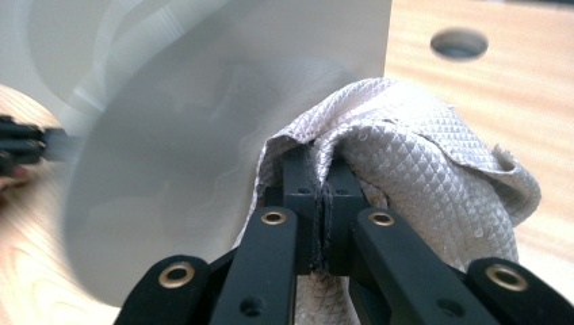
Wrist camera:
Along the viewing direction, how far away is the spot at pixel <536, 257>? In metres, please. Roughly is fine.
0.17 metres
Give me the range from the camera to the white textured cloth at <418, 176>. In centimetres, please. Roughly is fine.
9 centimetres
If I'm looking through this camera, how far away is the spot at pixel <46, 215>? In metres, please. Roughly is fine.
0.26 metres
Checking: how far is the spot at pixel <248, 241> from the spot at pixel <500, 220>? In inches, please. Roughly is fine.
3 inches
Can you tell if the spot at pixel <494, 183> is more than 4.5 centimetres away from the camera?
yes
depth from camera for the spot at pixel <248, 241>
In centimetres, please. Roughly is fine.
6 centimetres
